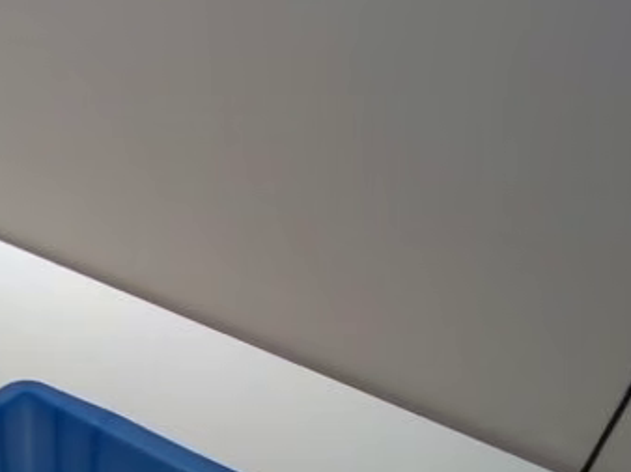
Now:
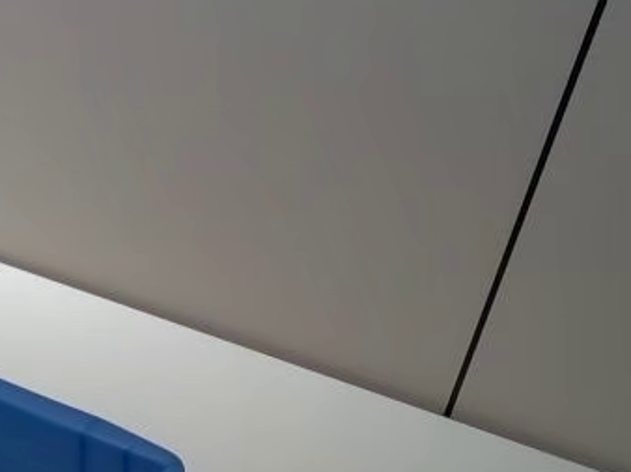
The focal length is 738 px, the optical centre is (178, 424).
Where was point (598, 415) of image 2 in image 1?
out of view
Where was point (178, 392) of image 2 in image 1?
[298, 438]
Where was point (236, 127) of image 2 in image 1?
[380, 167]
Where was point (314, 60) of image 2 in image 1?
[477, 104]
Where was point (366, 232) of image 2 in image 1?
[514, 285]
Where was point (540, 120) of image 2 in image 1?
out of view
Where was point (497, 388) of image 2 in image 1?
out of view
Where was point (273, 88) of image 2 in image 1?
[427, 130]
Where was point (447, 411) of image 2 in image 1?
out of view
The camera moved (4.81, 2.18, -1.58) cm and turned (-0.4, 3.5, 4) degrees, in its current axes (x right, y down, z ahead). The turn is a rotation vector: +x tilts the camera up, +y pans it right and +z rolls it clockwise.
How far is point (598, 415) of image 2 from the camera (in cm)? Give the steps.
In image 1: out of view, so can't triangulate
Estimated depth: about 44.5 cm
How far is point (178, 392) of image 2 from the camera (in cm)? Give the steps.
In image 1: (298, 438)
Lens distortion: small
Without the rotation = (298, 438) rotated by (0.4, -3.5, -4) degrees = (253, 426)
Disparity in x = 253 - 178 = 75 px
Pixels from centre = 253 - 178 = 75 px
Depth = (focal length * move right - pixels from centre * move ahead) / disparity = (738 * 4.81 - 75 * (-1.58)) / 75 = (3549.78 - (-118.5)) / 75 = 3668.28 / 75 = 48.9 cm
